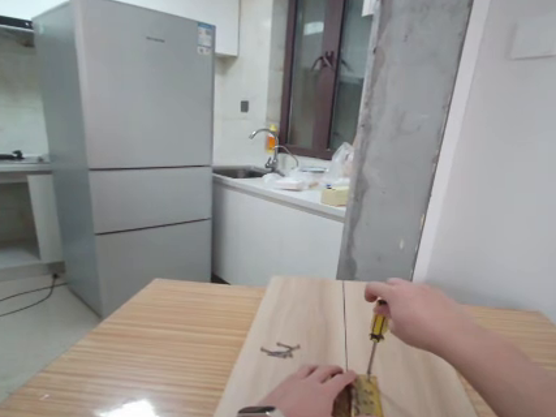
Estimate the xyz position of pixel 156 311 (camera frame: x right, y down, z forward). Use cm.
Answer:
(-23.3, 26.4, 79.4)

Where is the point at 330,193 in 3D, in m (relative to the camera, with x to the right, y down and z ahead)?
(0.188, -0.069, 1.419)

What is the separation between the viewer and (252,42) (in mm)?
2529

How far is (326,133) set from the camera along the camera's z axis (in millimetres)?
2391

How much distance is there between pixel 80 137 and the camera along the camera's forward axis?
63.38 inches

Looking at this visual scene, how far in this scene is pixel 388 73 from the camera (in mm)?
1002

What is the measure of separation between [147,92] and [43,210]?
46.76 inches

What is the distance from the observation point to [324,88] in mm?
2276

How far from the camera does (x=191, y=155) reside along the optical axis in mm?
1788

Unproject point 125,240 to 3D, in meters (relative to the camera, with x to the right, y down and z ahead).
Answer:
(-0.672, 0.192, 1.841)

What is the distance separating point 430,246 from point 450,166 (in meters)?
0.27

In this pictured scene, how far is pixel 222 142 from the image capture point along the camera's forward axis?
3027 mm

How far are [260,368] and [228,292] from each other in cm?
33.1

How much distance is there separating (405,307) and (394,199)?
2.231 feet

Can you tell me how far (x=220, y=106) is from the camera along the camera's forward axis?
2967 mm

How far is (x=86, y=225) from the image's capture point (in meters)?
1.79

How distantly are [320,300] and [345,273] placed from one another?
1.496 ft
